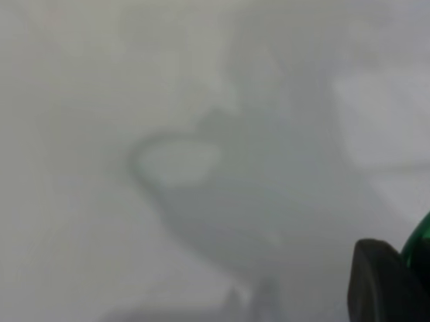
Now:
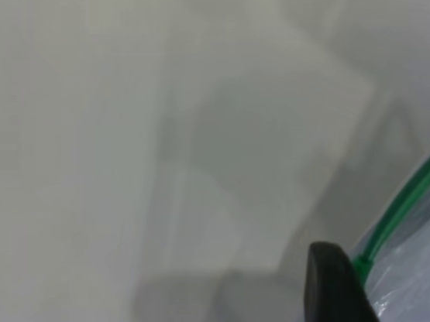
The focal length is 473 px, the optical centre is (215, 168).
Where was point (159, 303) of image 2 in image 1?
out of view
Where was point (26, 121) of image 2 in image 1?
out of view
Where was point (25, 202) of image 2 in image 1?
out of view
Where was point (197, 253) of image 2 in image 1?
out of view
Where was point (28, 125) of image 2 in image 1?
out of view
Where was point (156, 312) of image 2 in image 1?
out of view
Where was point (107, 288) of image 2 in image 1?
out of view
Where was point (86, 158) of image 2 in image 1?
out of view
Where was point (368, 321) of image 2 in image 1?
on the gripper
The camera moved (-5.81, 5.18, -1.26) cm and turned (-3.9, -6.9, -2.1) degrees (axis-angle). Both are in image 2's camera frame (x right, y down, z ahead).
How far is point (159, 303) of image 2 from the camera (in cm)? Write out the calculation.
Same point in image 1: out of view, so can't triangulate
Estimated depth ≈ 25.3 cm
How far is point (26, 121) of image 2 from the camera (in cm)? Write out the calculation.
Same point in image 1: out of view, so can't triangulate
Estimated depth ≈ 28.0 cm
